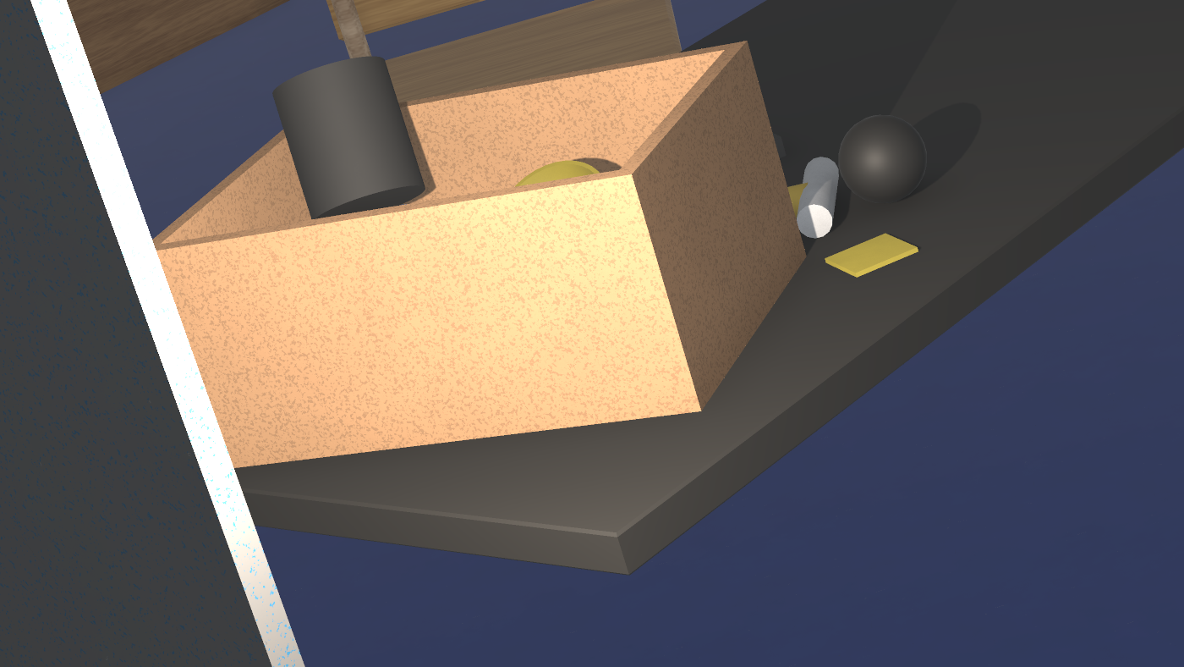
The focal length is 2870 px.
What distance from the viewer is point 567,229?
73.73 inches

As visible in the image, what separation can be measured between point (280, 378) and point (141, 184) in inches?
137.18

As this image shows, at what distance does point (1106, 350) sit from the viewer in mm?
3404

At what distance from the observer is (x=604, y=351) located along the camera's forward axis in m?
1.902

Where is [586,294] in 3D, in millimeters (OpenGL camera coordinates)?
(-4, 26, -1888)

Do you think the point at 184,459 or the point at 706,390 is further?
the point at 706,390

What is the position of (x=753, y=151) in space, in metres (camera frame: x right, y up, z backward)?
(0.115, 0.129, -2.043)

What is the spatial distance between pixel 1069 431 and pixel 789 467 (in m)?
0.334

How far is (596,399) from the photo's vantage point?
192.0 cm

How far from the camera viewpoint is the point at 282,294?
77.53 inches

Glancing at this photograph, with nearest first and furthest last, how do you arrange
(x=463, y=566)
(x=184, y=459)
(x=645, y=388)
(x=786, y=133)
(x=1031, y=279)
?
(x=184, y=459) → (x=645, y=388) → (x=786, y=133) → (x=463, y=566) → (x=1031, y=279)

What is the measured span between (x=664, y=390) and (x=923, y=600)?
43.66 inches

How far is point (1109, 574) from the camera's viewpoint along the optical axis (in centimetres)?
288.2

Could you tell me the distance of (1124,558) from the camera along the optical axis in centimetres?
290.4

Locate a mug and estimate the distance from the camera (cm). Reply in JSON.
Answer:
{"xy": [348, 138], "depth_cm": 205.0}

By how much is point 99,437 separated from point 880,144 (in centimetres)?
77.8

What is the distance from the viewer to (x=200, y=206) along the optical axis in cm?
206.2

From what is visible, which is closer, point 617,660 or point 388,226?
point 388,226
